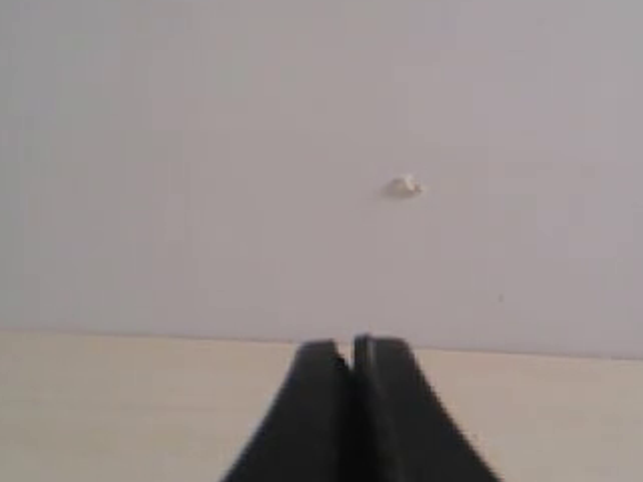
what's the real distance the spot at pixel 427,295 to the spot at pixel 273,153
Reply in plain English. 157 mm
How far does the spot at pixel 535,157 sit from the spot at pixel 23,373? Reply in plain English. Looks like 370 mm.
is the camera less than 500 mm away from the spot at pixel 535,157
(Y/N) N
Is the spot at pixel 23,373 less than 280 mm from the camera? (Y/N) N
